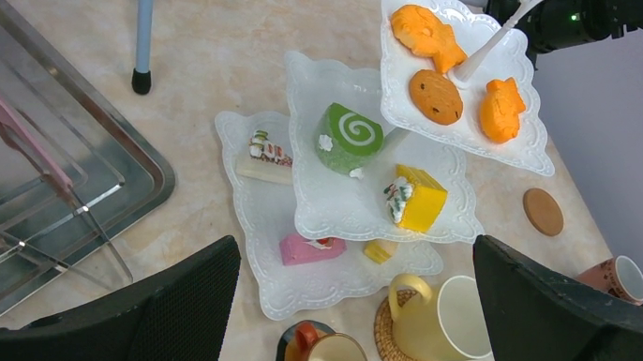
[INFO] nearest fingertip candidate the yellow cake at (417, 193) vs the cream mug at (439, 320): the yellow cake
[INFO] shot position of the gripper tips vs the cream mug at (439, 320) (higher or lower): higher
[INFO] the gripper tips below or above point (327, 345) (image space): above
